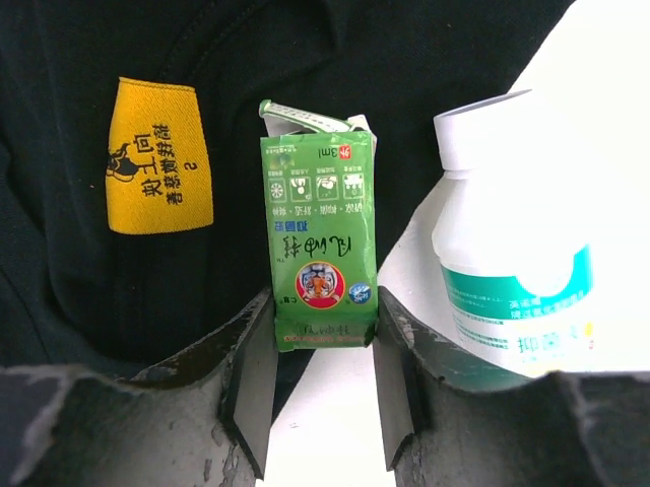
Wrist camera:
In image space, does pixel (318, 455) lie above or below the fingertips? below
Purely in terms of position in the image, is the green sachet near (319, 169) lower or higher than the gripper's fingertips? higher
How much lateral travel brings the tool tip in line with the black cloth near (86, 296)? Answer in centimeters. 7.9 centimeters left
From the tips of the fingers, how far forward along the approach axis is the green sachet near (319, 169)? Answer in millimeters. 6 millimeters
